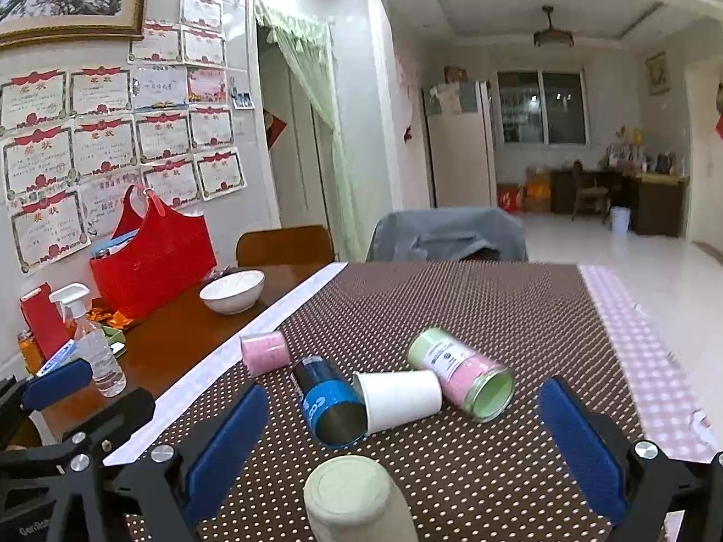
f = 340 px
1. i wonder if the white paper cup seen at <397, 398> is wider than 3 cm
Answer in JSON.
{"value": true}
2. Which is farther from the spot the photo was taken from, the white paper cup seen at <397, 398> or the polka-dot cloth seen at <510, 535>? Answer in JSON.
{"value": "white paper cup"}
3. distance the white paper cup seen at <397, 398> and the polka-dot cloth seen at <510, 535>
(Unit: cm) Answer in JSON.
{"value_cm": 18.4}
